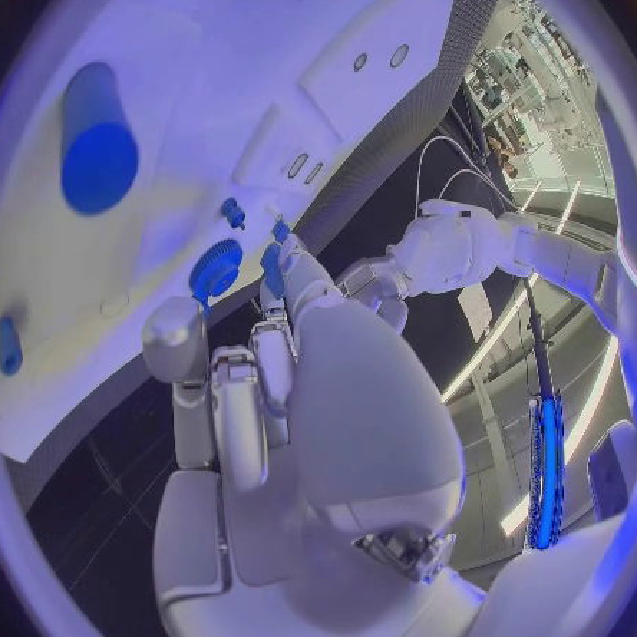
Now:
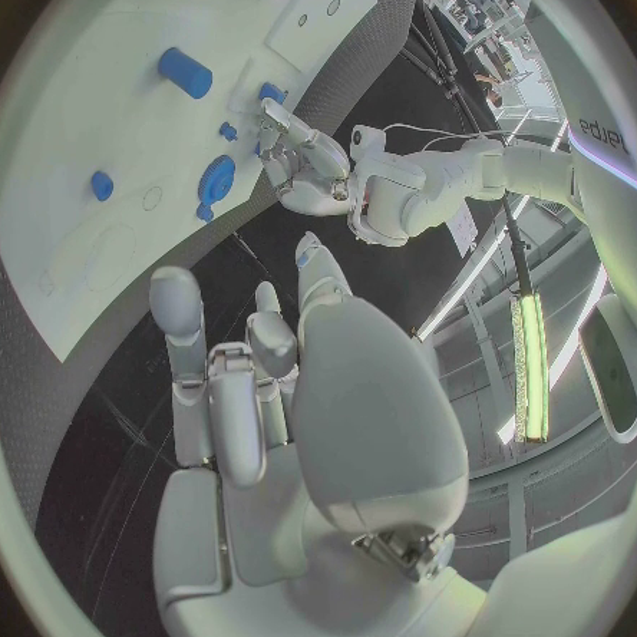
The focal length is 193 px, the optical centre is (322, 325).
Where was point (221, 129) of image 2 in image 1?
[224, 208]
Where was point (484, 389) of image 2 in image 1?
[487, 470]
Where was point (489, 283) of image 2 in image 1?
[497, 359]
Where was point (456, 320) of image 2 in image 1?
[462, 396]
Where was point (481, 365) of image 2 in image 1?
[485, 445]
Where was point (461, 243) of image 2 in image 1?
[475, 327]
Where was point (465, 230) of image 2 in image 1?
[480, 314]
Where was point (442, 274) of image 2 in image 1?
[455, 359]
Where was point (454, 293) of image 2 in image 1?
[462, 369]
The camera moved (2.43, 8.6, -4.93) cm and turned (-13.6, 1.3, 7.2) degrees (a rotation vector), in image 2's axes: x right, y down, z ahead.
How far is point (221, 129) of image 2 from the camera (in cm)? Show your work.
In image 1: (224, 208)
Lens distortion: too large to triangulate
Estimated depth ≈ 15.7 cm
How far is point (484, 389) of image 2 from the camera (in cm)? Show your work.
In image 1: (487, 470)
Lens distortion: too large to triangulate
Estimated depth ≈ 227.0 cm
